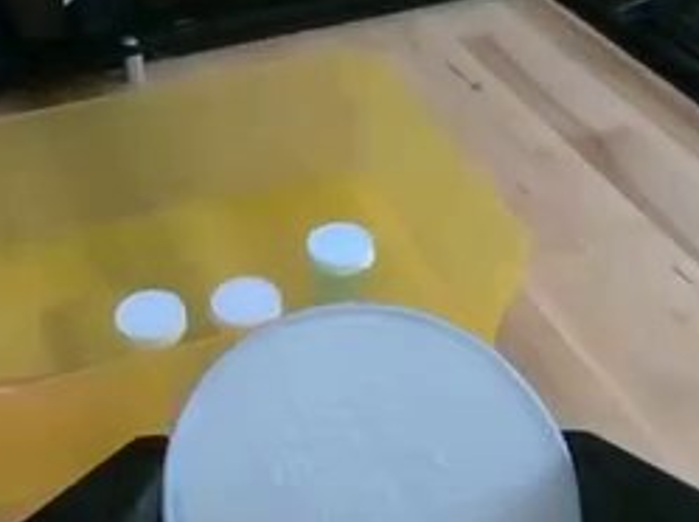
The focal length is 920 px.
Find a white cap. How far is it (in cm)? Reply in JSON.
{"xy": [147, 315], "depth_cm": 34.5}
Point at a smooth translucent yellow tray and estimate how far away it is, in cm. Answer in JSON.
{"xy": [161, 186], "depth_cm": 48.6}
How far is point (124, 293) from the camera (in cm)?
44.7
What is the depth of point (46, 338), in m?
0.426
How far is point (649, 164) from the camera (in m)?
0.516
